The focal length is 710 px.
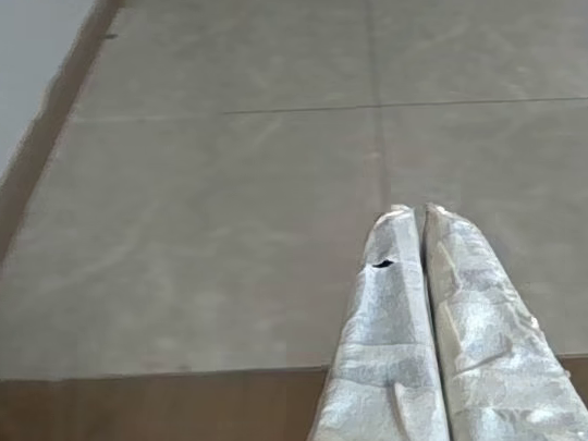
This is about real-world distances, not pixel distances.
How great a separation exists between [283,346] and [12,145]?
59.6cm

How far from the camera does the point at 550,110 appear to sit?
131.3 centimetres

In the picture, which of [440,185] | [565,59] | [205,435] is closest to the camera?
[205,435]

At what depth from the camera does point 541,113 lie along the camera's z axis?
1309 mm

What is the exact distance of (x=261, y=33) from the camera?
5.338 ft

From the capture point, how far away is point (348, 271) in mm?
1023

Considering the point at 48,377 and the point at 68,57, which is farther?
the point at 68,57

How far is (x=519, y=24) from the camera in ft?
5.17

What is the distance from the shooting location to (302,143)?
1299mm

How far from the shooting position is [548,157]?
1.21 meters

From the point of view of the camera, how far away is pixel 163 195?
122.2cm

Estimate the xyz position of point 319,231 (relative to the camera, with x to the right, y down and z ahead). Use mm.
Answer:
(41, 19, 1118)

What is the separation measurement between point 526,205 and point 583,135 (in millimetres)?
233

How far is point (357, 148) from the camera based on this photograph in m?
1.27

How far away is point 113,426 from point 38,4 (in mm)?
828

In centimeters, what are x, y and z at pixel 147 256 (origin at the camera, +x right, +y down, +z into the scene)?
(-22.2, 5.7, 110.9)

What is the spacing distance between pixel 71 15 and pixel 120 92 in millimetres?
183

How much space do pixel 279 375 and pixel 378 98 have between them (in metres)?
0.67

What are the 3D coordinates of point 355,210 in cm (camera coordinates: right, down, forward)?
(10.0, -1.4, 114.6)

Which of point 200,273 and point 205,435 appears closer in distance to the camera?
point 205,435

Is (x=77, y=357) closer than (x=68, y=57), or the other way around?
(x=77, y=357)

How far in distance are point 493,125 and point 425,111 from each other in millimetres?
134

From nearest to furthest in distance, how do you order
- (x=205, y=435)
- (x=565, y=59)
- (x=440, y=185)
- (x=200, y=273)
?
(x=205, y=435) < (x=200, y=273) < (x=440, y=185) < (x=565, y=59)
